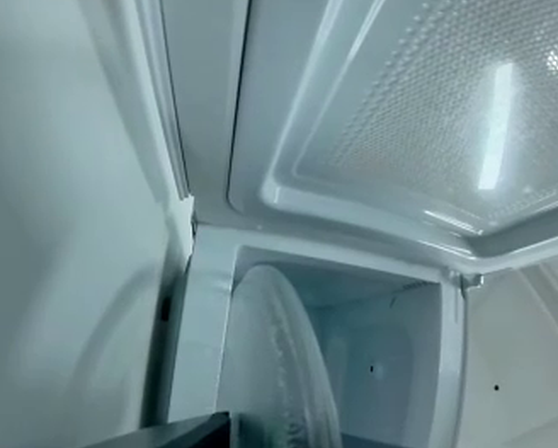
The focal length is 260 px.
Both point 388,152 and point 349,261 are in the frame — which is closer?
point 388,152

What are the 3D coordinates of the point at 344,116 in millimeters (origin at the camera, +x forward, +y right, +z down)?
(93, 24, -39)

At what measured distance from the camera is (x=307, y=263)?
0.185 meters

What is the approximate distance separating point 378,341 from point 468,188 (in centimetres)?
21.8

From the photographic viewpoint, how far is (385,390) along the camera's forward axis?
0.769 feet

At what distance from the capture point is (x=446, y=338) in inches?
7.07

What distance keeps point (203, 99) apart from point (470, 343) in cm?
25.2

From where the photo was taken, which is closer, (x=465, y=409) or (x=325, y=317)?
(x=465, y=409)

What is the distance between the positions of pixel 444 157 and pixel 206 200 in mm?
111

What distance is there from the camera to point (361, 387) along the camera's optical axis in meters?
0.281

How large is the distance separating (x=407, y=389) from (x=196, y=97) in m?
0.262

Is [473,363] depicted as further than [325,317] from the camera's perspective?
No

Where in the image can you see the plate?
(281,409)

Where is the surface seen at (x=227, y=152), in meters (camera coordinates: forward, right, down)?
(0.099, -0.019, -0.028)

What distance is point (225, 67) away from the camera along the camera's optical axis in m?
0.067

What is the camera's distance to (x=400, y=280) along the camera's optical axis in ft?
0.676

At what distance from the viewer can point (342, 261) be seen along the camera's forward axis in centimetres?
18.1

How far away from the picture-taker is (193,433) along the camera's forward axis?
6.8 cm
